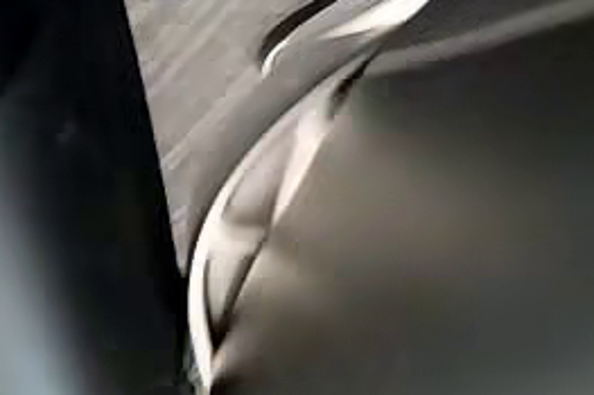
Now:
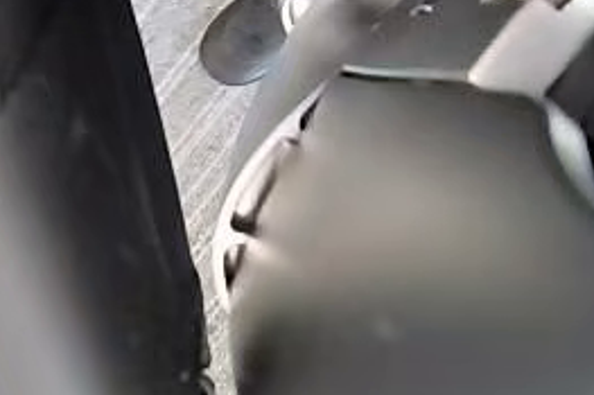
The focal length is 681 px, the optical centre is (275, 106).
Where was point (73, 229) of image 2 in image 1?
on the gripper
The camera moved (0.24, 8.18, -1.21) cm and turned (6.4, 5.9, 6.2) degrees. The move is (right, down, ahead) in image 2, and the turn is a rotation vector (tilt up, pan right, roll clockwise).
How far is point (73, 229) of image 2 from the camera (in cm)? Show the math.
In image 1: it moves with the camera, so can't triangulate
Depth: about 5.3 cm
